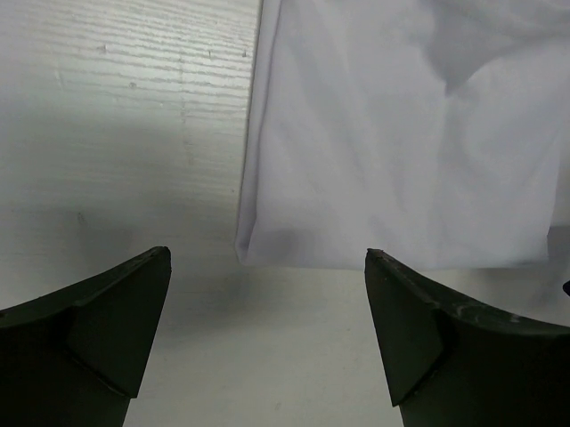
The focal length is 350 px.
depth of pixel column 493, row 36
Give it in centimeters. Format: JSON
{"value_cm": 22.7}
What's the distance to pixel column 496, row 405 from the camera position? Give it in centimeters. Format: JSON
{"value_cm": 6.3}
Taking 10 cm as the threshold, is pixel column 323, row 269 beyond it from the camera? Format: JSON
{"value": true}
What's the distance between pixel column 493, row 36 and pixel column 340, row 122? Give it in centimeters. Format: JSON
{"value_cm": 12.3}
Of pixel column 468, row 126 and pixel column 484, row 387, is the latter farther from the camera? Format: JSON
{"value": false}
